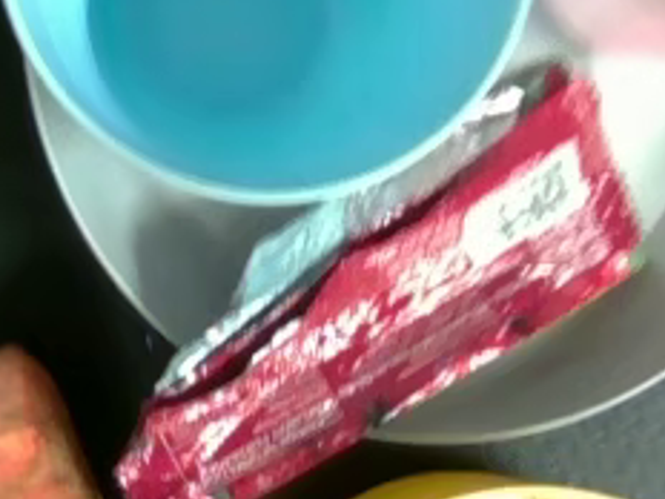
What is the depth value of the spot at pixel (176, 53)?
It's 204 millimetres away.
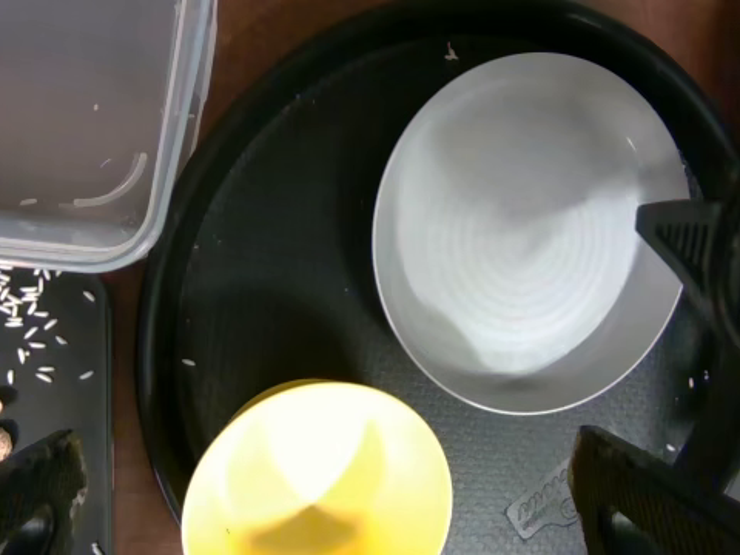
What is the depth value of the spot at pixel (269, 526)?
It's 253 millimetres away.
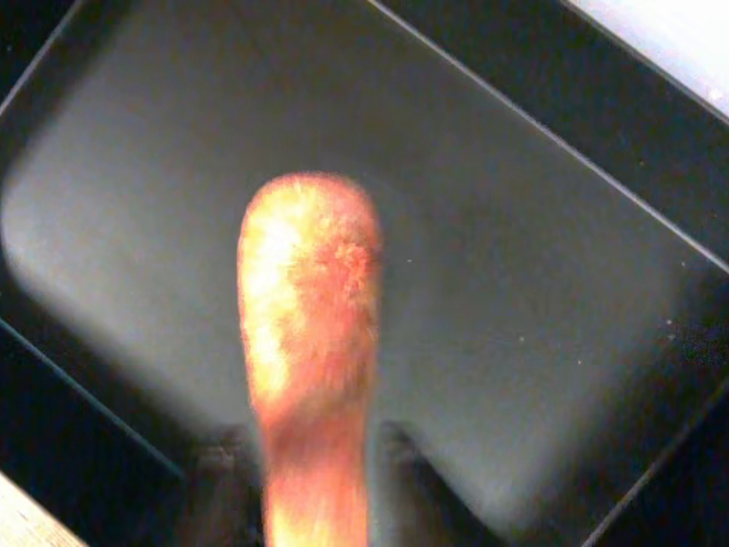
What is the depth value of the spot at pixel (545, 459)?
It's 170 millimetres away.
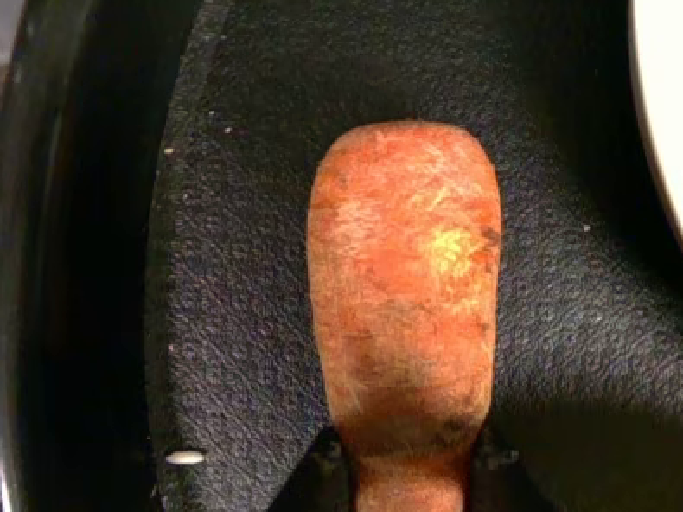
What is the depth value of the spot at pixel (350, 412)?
It's 83 millimetres away.
